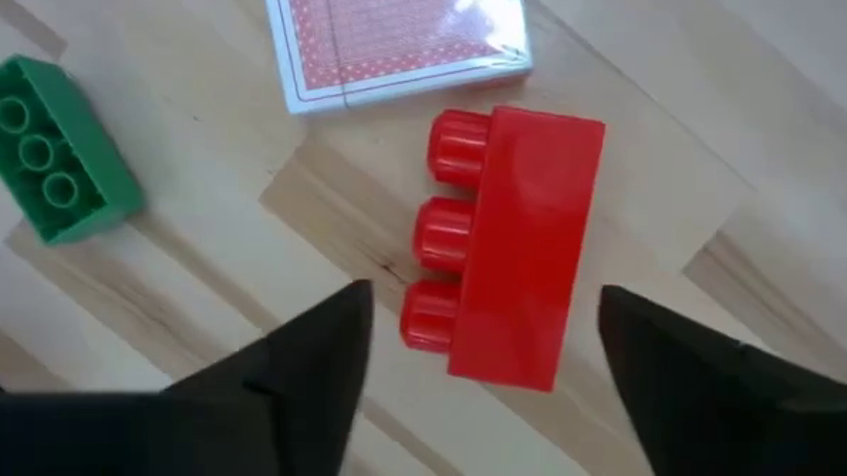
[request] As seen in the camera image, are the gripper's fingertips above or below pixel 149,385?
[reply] above
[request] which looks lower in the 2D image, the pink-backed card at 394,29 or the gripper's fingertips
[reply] the gripper's fingertips
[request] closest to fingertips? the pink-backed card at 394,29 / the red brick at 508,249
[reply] the red brick
